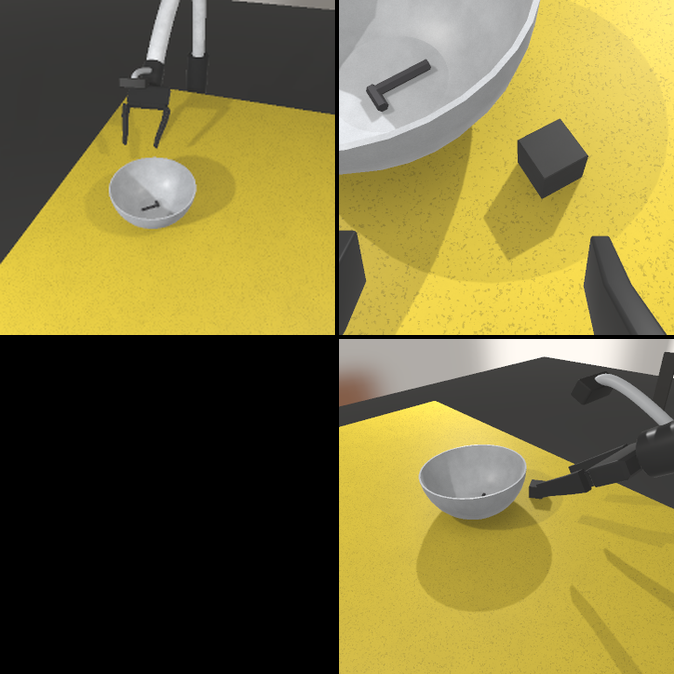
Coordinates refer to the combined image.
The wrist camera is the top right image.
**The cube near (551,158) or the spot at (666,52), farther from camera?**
spot at (666,52)

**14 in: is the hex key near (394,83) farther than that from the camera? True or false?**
False.

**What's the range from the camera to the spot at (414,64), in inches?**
11.2

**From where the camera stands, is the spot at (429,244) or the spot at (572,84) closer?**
spot at (429,244)

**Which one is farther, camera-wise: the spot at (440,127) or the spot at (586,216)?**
spot at (586,216)

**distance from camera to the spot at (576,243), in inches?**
9.1

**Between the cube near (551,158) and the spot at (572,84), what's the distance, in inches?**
3.1

